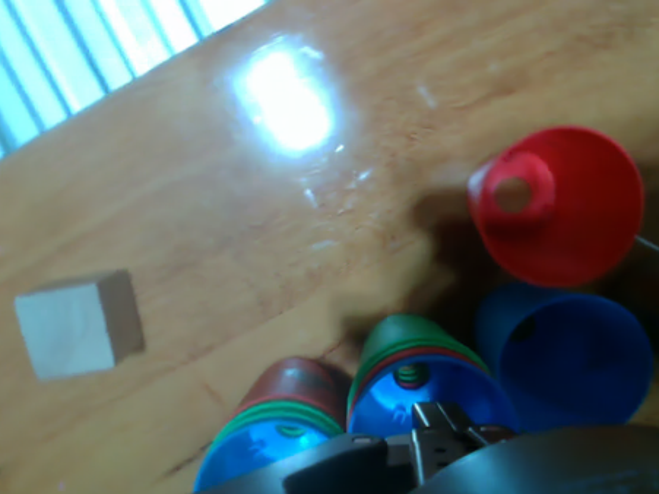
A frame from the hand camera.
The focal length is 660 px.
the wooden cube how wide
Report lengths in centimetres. 6.3 cm
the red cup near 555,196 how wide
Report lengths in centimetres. 8.8 cm
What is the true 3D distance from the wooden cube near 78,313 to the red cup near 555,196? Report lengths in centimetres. 28.5 cm
